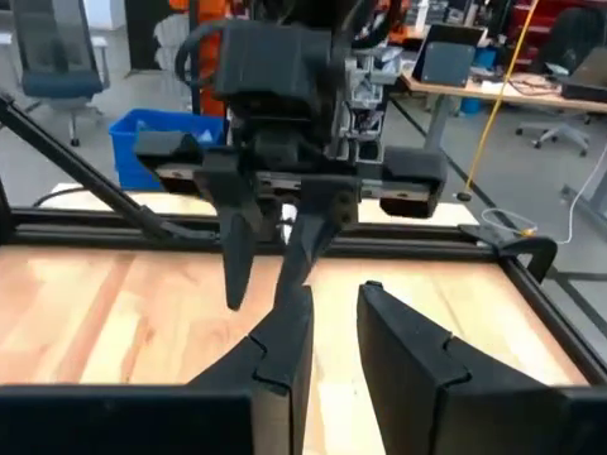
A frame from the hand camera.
[request] What depth does the camera see point x=137, y=372 at (m)? Reply in plain English.
[reply] That's 0.400 metres.
[request] which is deeper point x=340, y=345 or point x=37, y=37
Reply in plain English.
[reply] It would be point x=37, y=37.
[request] From the camera's viewpoint, is point x=584, y=221 closer in than point x=453, y=306?
[reply] no
